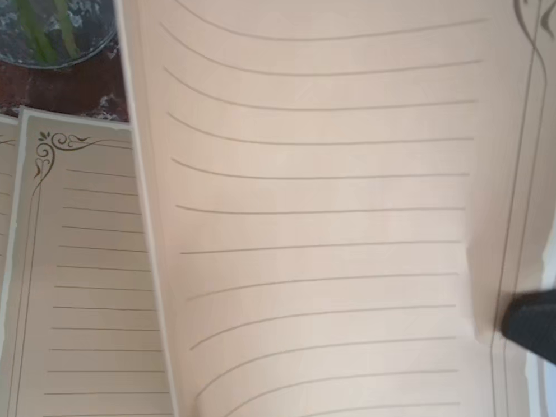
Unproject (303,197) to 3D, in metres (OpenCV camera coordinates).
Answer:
(0.007, -0.003, 0.134)

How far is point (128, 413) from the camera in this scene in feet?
0.688

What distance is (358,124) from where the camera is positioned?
13.8 centimetres

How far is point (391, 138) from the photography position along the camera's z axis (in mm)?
140

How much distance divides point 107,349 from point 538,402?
209mm

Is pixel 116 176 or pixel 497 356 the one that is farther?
pixel 116 176

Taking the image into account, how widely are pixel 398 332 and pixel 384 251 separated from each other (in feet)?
0.092

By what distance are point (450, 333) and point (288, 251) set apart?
68 millimetres

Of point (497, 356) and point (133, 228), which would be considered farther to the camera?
point (133, 228)

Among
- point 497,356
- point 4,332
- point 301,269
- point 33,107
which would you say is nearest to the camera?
point 301,269

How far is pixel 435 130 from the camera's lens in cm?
14.2

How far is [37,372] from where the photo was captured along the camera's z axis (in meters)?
0.194

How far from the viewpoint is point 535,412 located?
158 mm

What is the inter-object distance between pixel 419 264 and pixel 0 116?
9.86 inches

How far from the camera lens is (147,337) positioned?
0.737 ft

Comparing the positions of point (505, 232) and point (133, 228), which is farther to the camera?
point (133, 228)

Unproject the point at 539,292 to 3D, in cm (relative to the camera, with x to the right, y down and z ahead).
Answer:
(9.2, 3.0, 15.6)

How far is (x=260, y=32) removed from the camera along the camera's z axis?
132 millimetres

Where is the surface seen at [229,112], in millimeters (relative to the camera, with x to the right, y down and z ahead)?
(-17, -29, 125)

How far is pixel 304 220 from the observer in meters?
0.134

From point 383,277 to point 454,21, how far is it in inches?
3.18

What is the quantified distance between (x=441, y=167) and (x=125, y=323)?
187mm

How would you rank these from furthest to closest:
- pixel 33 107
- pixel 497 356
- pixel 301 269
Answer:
pixel 33 107, pixel 497 356, pixel 301 269
